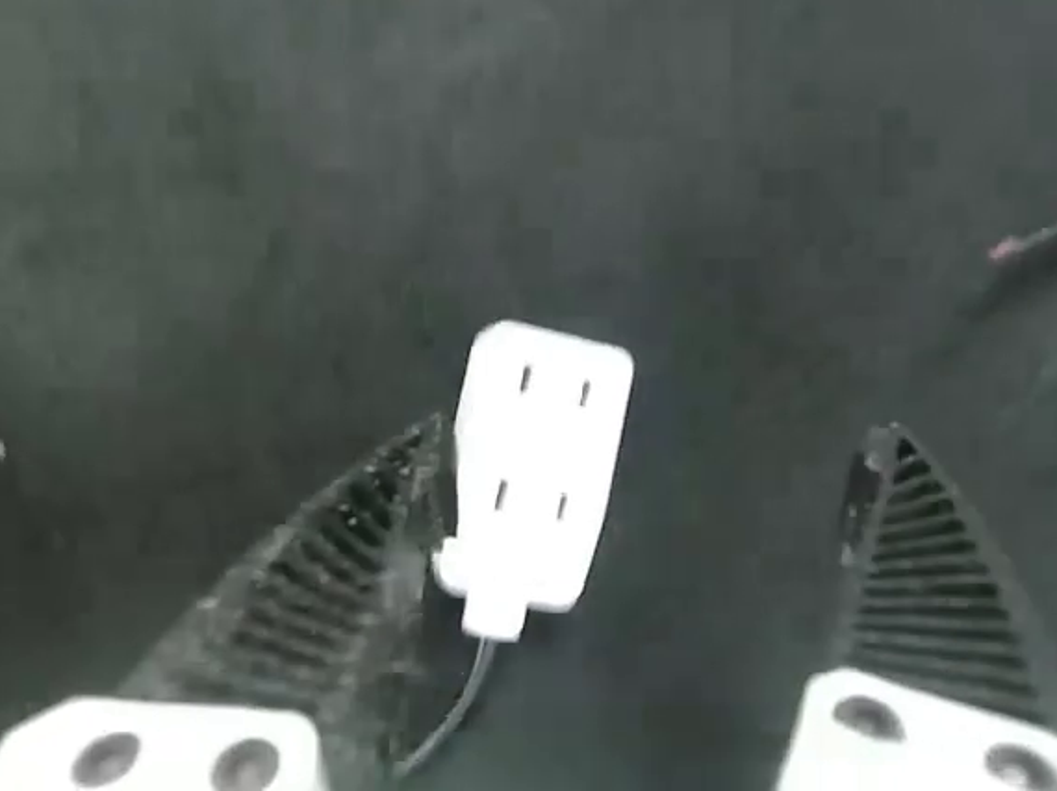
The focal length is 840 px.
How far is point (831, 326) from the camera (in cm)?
18.5
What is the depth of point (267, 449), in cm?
17.0
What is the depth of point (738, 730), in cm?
17.2
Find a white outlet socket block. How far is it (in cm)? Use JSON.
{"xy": [542, 406], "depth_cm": 16.3}
